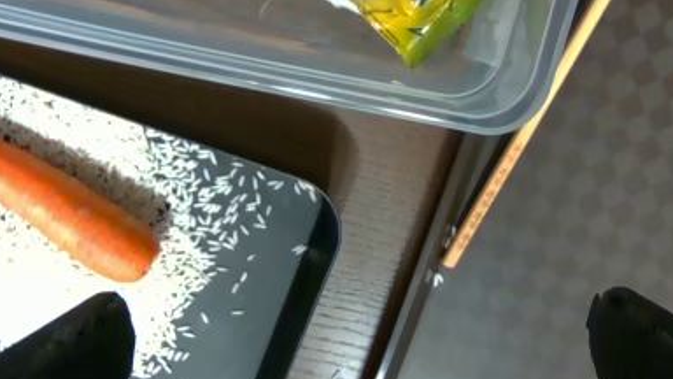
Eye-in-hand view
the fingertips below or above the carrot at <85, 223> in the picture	below
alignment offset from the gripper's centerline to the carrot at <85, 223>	left 12.6 centimetres, then down 8.4 centimetres
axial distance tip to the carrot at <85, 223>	13.9 centimetres
